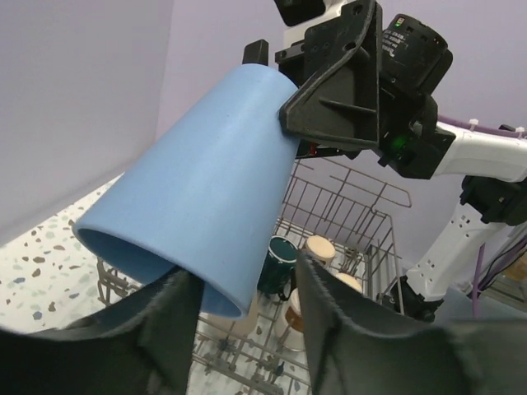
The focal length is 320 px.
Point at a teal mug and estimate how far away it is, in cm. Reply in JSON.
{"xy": [281, 259], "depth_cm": 59.2}
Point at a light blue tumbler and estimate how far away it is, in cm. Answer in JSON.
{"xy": [194, 207], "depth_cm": 12.4}
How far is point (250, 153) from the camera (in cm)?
14.8
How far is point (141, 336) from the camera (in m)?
0.069
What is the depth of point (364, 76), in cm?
21.2
